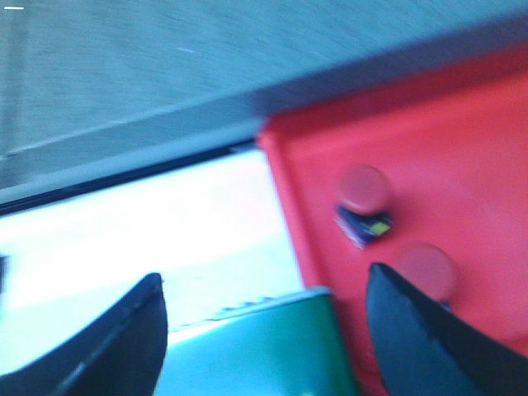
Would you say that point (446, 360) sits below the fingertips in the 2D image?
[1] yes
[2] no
1

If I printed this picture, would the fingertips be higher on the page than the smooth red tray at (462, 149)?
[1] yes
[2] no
2

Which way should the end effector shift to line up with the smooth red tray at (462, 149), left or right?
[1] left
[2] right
2

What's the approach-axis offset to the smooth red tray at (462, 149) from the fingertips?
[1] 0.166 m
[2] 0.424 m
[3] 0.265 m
3

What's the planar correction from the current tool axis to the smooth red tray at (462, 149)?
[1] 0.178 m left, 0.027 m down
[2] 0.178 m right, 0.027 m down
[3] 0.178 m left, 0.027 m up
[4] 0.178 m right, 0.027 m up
2

